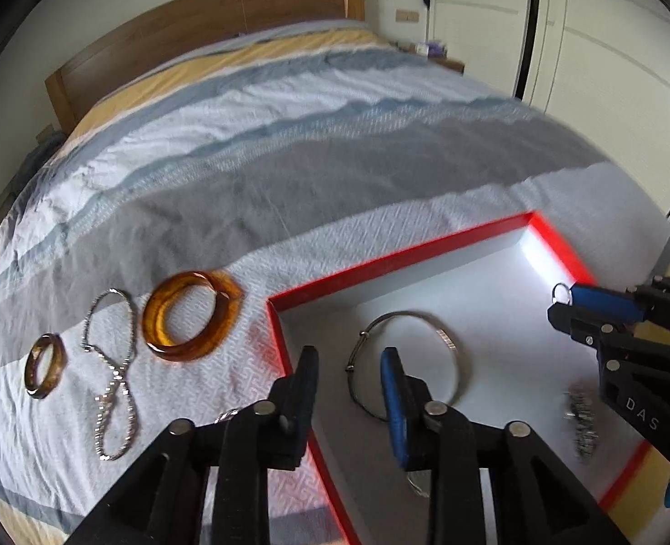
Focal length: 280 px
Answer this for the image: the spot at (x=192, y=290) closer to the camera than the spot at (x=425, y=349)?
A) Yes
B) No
B
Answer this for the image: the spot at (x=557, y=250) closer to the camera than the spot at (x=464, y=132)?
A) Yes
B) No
A
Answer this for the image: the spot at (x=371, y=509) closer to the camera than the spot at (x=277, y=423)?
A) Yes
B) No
B
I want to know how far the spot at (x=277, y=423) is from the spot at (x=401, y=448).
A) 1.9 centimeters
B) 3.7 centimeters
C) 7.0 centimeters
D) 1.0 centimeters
B
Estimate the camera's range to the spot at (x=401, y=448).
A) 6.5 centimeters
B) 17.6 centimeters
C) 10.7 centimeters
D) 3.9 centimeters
A
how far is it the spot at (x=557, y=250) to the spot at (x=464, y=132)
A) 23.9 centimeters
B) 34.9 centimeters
A
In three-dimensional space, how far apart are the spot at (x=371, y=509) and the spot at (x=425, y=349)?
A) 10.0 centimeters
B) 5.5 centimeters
A
